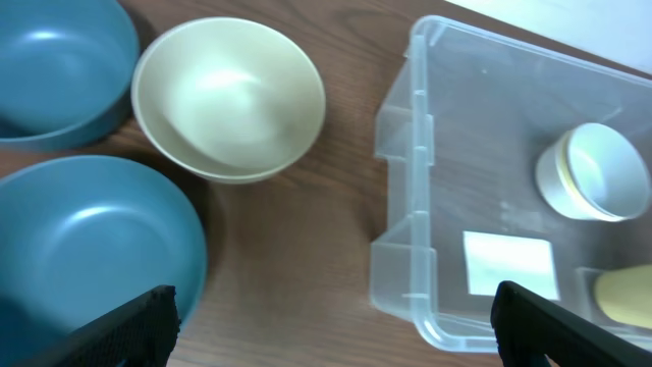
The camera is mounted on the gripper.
Please compare pixel (420,134) and pixel (569,259) and say which is nearer to the camera. Tell me briefly.
Pixel (420,134) is in front.
Please compare pixel (348,47) and pixel (245,301) and say which is nearer to the camera. Tell me briefly.
Pixel (245,301) is in front.
Please compare pixel (149,255) and pixel (432,318) and say which is nearer to the camera. Tell me briefly.
Pixel (432,318) is in front.
At what distance from the camera does pixel (91,279) appear? No need to be exact. Tell me briefly.
About 0.28 m from the camera.
Compute the norm of the vector from pixel (420,134) to pixel (91,279). No need to be exact. Tell me briefly.
The distance is about 0.30 m.
